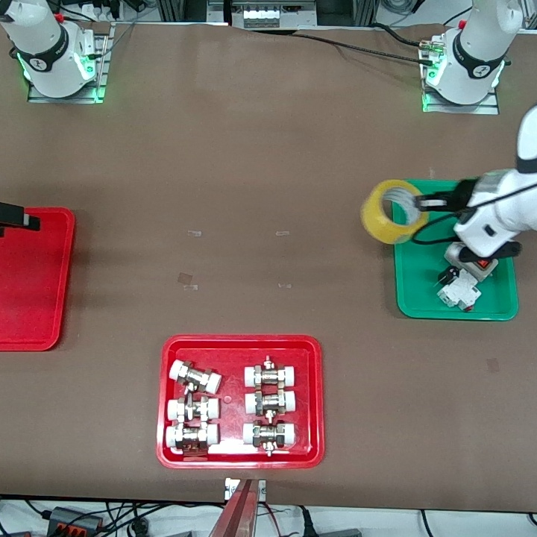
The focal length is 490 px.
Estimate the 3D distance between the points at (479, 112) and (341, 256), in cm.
54.5
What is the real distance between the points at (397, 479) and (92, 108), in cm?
113.1
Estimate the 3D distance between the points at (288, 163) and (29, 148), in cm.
65.4
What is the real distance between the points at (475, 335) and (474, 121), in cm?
55.7
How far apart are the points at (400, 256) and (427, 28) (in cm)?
67.8
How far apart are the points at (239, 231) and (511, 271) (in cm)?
62.0
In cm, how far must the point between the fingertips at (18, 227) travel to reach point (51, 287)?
34.7
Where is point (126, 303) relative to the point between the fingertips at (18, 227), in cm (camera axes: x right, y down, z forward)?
8.9, 14.4, 31.5
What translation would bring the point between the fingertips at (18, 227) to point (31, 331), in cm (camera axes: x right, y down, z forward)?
-11.3, 20.5, 29.0
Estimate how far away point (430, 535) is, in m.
0.943
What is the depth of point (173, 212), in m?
1.167
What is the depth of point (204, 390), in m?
0.995
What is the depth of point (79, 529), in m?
0.919
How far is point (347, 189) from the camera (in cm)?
118.6
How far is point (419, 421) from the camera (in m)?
1.009
